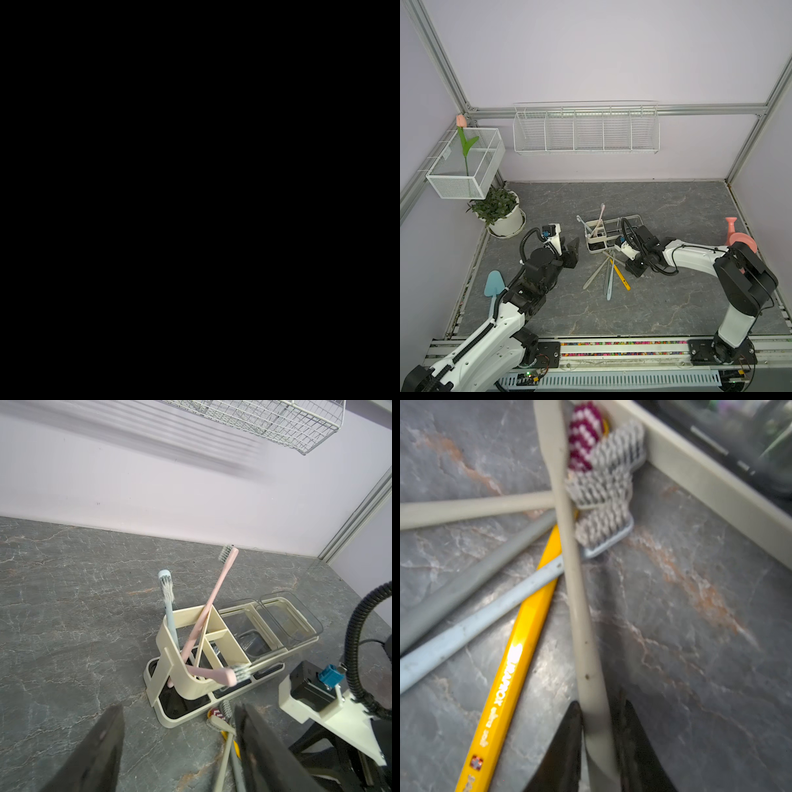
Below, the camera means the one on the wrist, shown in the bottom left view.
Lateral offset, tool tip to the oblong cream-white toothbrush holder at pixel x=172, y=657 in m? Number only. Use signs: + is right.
-0.004

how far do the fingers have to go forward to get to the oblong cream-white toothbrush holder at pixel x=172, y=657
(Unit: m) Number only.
0.106

